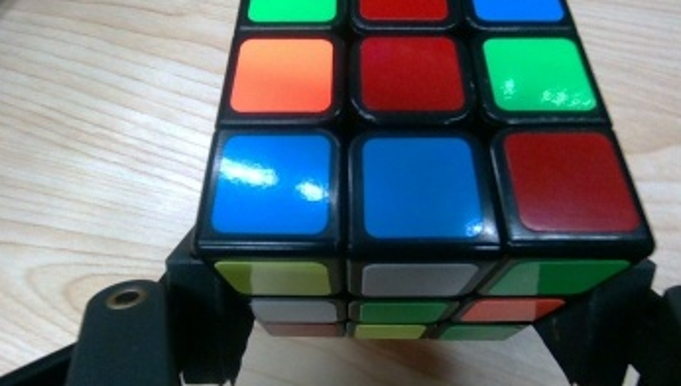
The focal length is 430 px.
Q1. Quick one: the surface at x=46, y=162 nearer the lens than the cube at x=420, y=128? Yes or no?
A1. No.

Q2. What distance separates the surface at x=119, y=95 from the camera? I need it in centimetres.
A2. 17.9 centimetres.

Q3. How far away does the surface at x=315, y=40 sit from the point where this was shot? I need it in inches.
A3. 2.6 inches.

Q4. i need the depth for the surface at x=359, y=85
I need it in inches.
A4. 2.4 inches.

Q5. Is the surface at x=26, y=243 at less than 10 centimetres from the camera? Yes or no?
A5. No.

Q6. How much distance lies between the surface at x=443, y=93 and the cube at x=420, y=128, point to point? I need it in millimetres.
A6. 7 millimetres.

